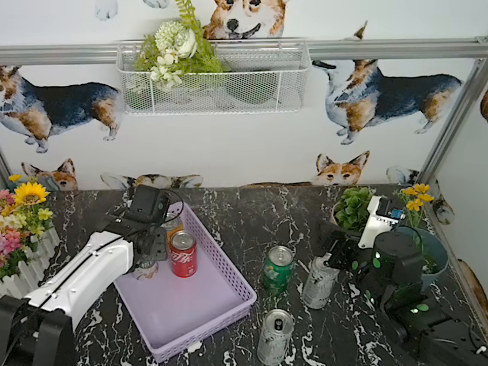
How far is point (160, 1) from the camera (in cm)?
88.4
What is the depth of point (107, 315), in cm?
99.1
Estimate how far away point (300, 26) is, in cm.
93.7
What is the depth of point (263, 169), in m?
1.242
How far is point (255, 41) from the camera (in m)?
0.949
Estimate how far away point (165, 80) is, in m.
0.832
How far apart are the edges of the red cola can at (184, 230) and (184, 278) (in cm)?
12.4
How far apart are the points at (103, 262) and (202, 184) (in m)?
0.715
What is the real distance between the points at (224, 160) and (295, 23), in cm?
41.2
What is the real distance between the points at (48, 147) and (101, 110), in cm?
19.6
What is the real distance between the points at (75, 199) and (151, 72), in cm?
52.7
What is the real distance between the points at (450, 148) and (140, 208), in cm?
88.4
